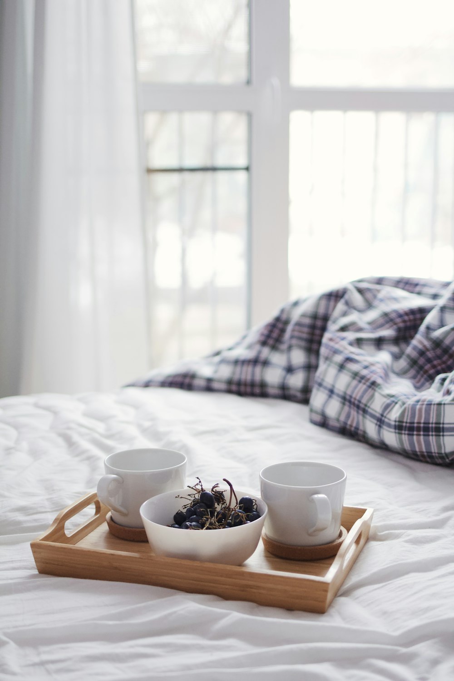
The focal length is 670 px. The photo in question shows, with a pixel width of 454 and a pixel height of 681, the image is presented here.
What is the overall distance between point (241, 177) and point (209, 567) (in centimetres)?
193

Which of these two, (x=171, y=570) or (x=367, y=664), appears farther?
(x=171, y=570)

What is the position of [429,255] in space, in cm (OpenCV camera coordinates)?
(76, -32, 249)

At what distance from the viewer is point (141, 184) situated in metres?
2.23

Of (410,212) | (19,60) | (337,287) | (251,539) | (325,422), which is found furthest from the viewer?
(410,212)

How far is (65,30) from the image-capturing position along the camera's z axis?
81.4 inches

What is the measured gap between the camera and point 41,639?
0.59 meters

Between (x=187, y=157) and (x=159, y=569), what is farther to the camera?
(x=187, y=157)

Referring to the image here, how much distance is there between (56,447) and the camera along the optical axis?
117 centimetres

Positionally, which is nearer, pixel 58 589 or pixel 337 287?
pixel 58 589

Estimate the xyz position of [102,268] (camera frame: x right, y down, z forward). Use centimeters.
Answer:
(-41, -24, 220)

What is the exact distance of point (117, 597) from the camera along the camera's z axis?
25.5 inches

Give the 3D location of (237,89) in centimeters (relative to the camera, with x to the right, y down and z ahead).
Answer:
(4, -86, 228)

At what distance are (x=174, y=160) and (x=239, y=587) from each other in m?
1.94

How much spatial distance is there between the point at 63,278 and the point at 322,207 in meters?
0.97

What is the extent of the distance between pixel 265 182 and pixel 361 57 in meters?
0.55

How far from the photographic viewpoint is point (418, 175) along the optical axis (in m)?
2.43

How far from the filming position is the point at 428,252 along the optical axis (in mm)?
2488

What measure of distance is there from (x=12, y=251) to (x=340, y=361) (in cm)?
127

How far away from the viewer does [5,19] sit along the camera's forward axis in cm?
203

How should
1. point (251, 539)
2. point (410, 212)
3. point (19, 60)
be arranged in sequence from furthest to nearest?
1. point (410, 212)
2. point (19, 60)
3. point (251, 539)

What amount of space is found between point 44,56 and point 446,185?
4.80ft

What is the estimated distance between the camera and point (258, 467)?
105 cm
